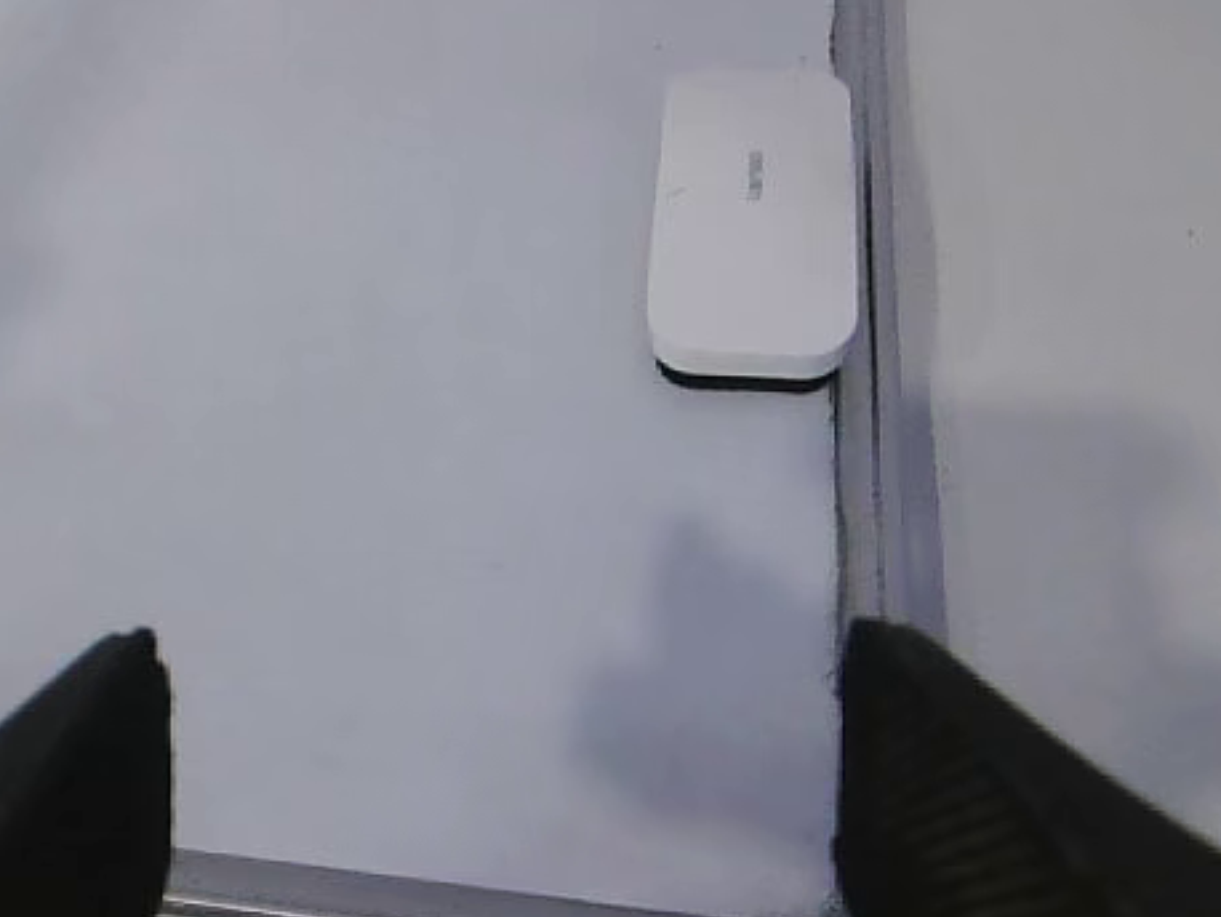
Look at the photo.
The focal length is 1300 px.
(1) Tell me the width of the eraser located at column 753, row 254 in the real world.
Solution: Just about 6.3 cm.
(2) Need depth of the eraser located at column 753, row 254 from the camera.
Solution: Close to 40.5 cm.
